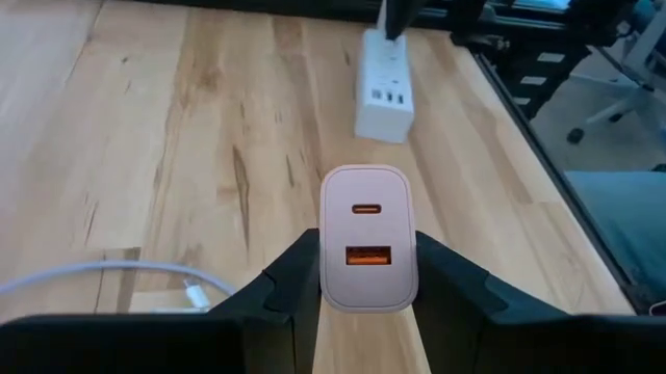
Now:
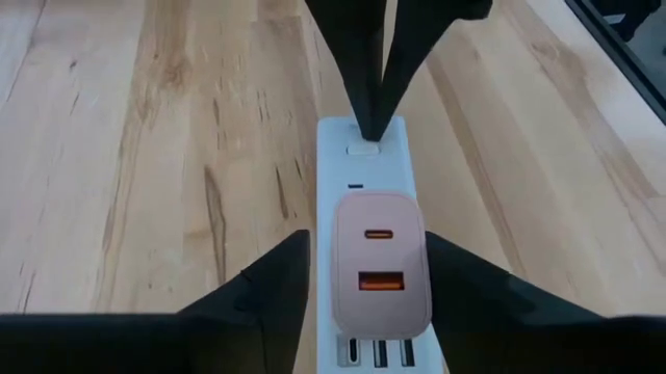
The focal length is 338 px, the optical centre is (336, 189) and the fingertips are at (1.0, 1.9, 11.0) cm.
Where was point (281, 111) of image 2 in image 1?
[290, 119]
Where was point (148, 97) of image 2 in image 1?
[188, 93]
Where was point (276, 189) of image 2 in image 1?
[286, 168]
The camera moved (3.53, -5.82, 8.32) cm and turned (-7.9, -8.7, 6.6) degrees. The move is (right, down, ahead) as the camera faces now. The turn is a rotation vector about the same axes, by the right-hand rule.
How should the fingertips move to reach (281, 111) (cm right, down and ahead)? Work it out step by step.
Match in image 1: (290, 119)
Lens distortion: small
Corrected for the turn = (290, 119) rotated by (7.9, 8.7, -6.6) degrees = (330, 73)
Disparity in x = 330 − 281 = 49 px
Pixels from centre = 330 − 336 = -6 px
Depth = (focal length × move right − pixels from centre × move ahead) ÷ disparity = (338 × 3.53 − (-6) × 8.32) ÷ 49 = (1193.14 − (-49.92)) ÷ 49 = 1243.06 ÷ 49 = 25.4 cm
Right of the camera = (x − centre x) × depth ÷ focal length = (281 − 336) × 25.4 ÷ 338 = -4.1 cm
Down from the camera = (y − centre y) × depth ÷ focal length = (111 − 189) × 25.4 ÷ 338 = -5.9 cm
From the fingertips = (right, down, depth) − fingertips = (-4.1, -5.9, 25.4) − (1.0, 1.9, 11.0) = (-5.1, -7.8, 14.4) cm
Is that point where the fingertips would close? no
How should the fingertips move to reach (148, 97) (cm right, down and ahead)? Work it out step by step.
Match in image 1: (188, 93)
Lens distortion: small
Corrected for the turn = (188, 93) rotated by (7.9, 8.7, -6.6) degrees = (228, 62)
Disparity in x = 228 − 148 = 80 px
Pixels from centre = 228 − 336 = -108 px
Depth = (focal length × move right − pixels from centre × move ahead) ÷ disparity = (338 × 3.53 − (-108) × 8.32) ÷ 80 = (1193.14 − (-898.56)) ÷ 80 = 2091.7 ÷ 80 = 26.1 cm
Right of the camera ≈ -14.7 cm
Down from the camera ≈ -7.2 cm
From the fingertips = (right, down, depth) − fingertips = (-14.7, -7.2, 26.1) − (1.0, 1.9, 11.0) = (-15.7, -9.1, 15.1) cm
Is that point where the fingertips would close? no
